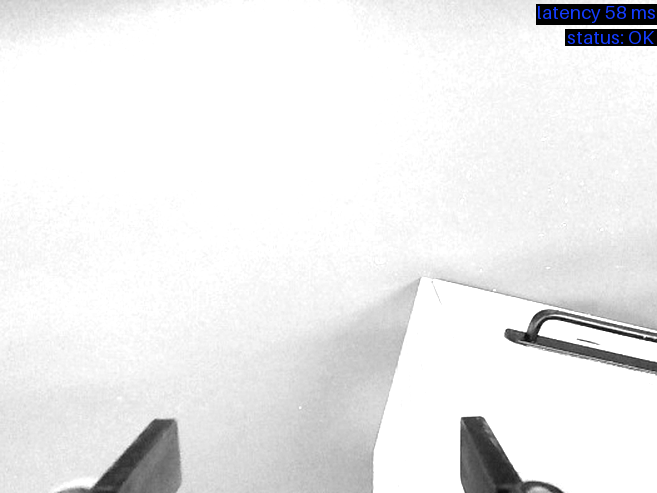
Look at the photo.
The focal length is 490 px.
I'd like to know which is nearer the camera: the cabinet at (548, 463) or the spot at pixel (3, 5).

cabinet at (548, 463)

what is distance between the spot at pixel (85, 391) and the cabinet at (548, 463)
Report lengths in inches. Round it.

23

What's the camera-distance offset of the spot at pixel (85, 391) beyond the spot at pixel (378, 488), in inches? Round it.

5

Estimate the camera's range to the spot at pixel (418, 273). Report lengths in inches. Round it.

23

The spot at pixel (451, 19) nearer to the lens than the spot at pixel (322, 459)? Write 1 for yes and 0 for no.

1

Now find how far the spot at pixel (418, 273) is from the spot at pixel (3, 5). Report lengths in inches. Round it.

23

